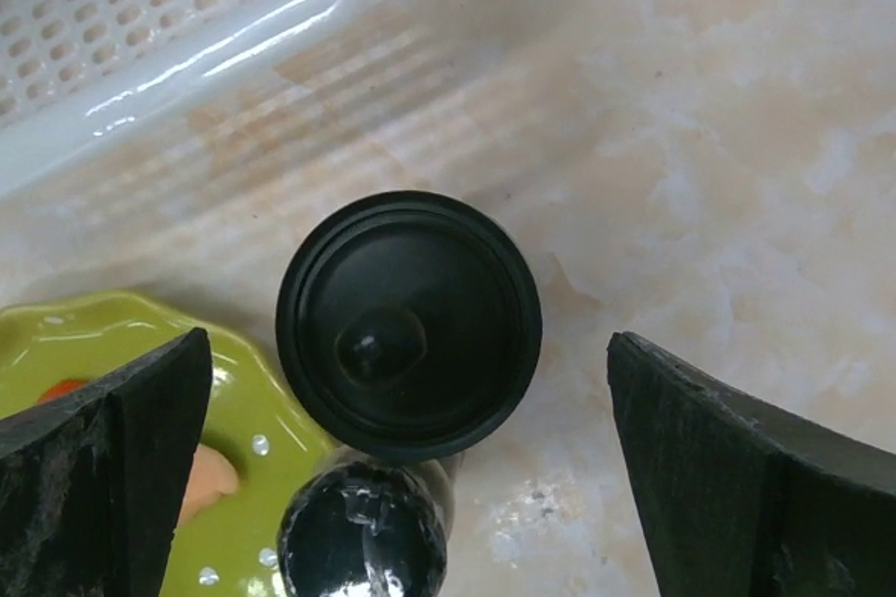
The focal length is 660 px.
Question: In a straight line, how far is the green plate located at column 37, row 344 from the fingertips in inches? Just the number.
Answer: 7.4

